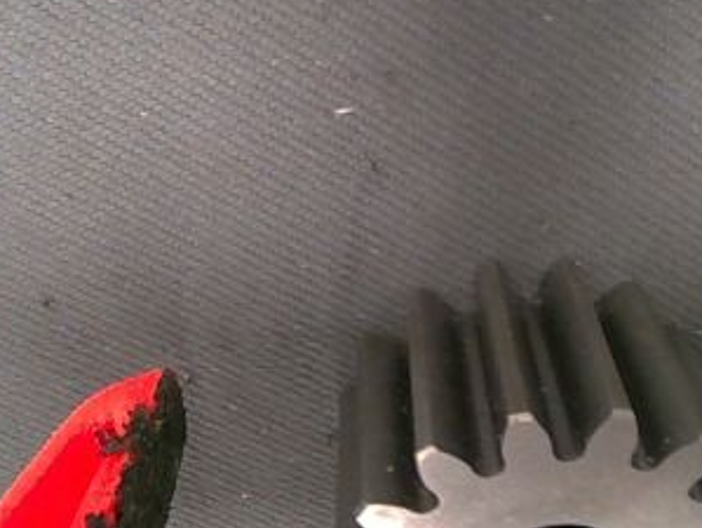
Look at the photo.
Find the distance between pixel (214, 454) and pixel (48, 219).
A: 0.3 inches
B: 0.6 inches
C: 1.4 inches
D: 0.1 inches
C
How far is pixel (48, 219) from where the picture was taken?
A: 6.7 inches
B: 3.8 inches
B
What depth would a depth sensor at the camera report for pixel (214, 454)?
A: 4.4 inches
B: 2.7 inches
A
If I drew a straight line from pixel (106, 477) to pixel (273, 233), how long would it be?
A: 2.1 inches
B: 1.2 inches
B
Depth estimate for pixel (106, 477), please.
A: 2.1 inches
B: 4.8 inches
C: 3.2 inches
C
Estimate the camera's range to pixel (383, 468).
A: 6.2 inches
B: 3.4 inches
B
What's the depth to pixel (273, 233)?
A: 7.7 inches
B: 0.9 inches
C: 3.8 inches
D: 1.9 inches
C
